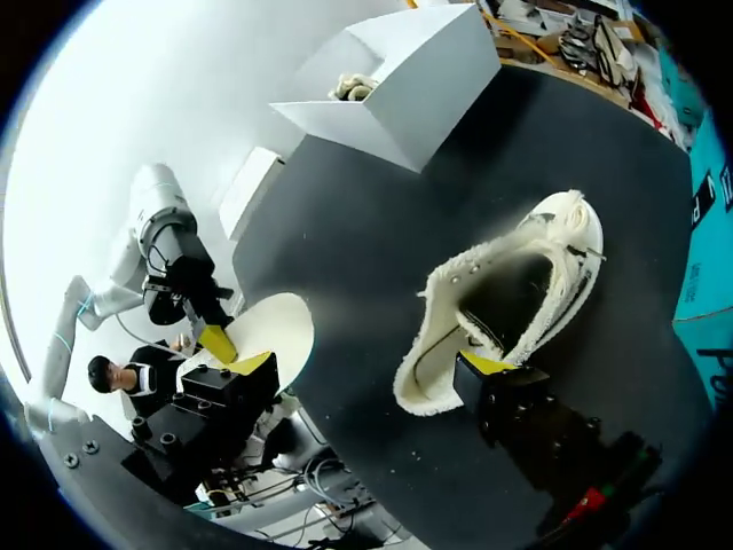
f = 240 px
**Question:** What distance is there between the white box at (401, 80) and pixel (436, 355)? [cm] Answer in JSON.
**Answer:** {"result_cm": 30.1}

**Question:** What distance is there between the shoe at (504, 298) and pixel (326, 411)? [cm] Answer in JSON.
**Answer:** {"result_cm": 27.8}

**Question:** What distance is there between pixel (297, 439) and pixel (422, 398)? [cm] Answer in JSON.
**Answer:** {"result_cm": 92.8}

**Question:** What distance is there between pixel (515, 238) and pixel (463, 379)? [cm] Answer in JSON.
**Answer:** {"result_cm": 11.3}

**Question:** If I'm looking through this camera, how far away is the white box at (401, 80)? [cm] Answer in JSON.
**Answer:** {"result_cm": 20.5}

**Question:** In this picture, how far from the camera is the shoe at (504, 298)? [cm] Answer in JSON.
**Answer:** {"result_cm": 17.8}

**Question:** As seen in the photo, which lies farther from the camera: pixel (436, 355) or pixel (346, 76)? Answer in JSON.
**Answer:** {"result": "pixel (346, 76)"}

